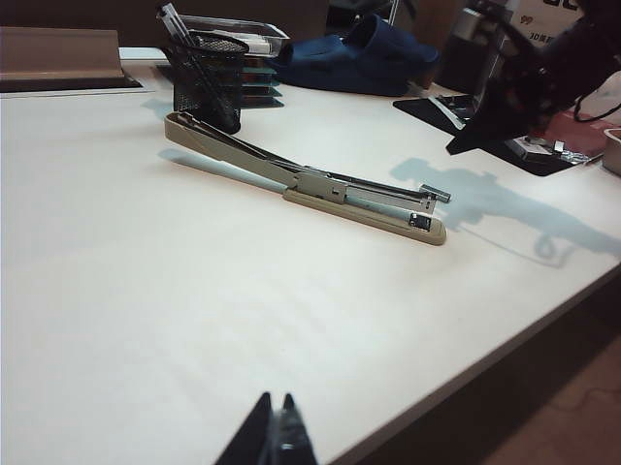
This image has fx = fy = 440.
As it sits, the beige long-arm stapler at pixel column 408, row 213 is 42 millimeters tall.
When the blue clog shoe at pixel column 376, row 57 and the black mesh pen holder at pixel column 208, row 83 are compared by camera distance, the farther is the blue clog shoe.
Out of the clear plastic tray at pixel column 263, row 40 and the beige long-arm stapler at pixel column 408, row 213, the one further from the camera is the clear plastic tray.
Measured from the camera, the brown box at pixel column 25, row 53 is 581 millimeters away.
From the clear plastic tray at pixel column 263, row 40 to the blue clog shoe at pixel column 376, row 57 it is 202 millimeters.
